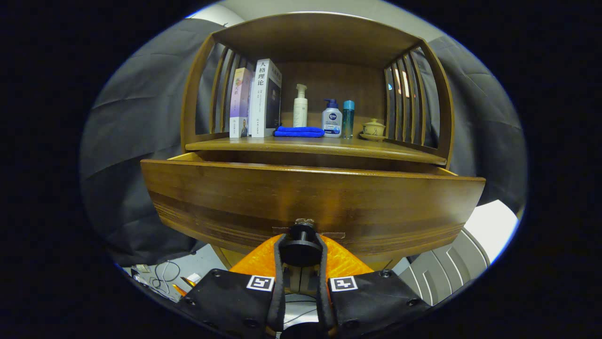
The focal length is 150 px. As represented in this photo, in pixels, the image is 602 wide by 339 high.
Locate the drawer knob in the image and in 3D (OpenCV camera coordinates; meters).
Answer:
(301,252), at (-0.003, 0.069, 0.109)

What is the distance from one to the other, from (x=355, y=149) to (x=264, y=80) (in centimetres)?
30.2

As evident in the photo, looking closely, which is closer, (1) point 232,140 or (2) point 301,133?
(1) point 232,140

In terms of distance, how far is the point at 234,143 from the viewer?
0.241m

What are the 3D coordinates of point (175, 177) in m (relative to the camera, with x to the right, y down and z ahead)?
(-0.164, 0.003, 0.143)

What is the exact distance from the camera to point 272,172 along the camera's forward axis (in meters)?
0.130

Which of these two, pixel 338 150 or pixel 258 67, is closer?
pixel 338 150

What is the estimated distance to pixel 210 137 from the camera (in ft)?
1.067

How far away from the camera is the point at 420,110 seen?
0.269m

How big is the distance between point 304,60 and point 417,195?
63.3 cm

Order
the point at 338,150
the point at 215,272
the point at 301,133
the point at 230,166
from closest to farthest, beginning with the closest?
the point at 215,272 → the point at 230,166 → the point at 338,150 → the point at 301,133

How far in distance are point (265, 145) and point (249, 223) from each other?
0.141m

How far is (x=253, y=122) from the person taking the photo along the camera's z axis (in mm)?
349

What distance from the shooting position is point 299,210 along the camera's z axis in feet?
0.462

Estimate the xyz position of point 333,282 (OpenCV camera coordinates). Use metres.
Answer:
(0.015, 0.063, 0.060)

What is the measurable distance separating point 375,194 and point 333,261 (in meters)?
0.076

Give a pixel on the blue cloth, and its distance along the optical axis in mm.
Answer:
(299, 132), 391 mm

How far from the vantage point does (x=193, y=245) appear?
67.0cm

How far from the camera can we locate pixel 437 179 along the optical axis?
4.50 inches
